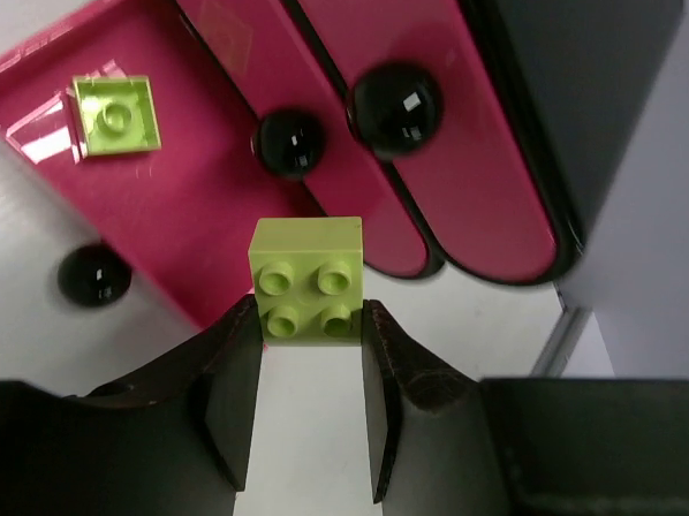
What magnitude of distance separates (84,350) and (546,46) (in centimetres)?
23.0

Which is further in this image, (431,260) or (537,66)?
(431,260)

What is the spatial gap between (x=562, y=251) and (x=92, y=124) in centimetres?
19.8

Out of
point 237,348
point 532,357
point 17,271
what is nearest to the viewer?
point 237,348

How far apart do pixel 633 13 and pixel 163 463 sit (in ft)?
0.777

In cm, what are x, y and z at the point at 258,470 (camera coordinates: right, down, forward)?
(-5.4, 13.3, 28.1)

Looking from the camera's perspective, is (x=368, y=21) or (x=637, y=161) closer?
(x=368, y=21)

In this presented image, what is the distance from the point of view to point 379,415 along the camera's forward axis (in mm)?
91

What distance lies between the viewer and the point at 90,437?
0.046 metres

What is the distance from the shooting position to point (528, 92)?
132 mm

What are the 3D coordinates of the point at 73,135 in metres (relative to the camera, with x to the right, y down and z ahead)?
(-0.125, -0.057, 0.202)

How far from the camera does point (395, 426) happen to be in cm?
7.0

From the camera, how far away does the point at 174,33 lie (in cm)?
22.2

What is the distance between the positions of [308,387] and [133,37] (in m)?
0.228

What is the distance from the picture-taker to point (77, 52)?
0.195 m

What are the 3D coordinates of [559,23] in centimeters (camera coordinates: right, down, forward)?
(6.8, -7.4, 14.4)

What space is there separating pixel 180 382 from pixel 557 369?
572mm

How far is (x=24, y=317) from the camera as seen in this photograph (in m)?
0.197

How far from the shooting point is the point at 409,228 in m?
0.205

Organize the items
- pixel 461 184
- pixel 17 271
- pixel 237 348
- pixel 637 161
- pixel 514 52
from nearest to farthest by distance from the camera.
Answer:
pixel 237 348 → pixel 514 52 → pixel 461 184 → pixel 17 271 → pixel 637 161

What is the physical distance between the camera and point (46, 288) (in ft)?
0.665

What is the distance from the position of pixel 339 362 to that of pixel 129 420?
11.07 inches
